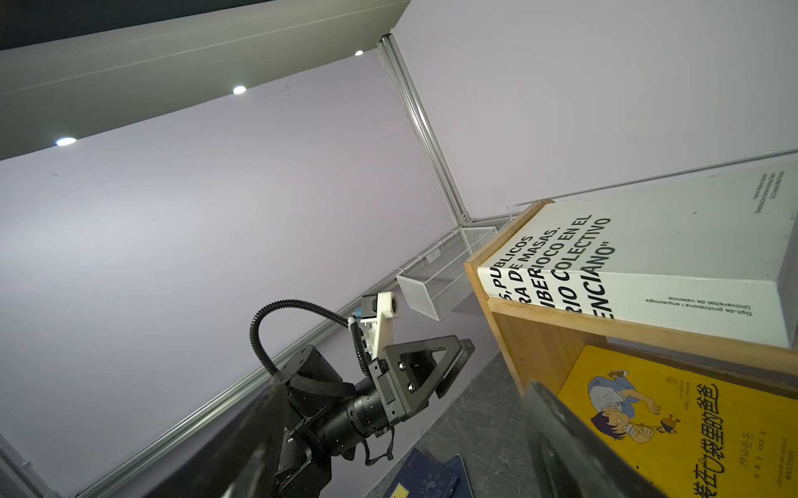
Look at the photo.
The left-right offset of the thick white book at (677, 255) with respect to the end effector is 19 cm to the right.
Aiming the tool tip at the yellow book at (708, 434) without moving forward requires 32 cm to the right and 21 cm down.
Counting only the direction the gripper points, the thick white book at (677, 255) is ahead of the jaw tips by 11 cm.
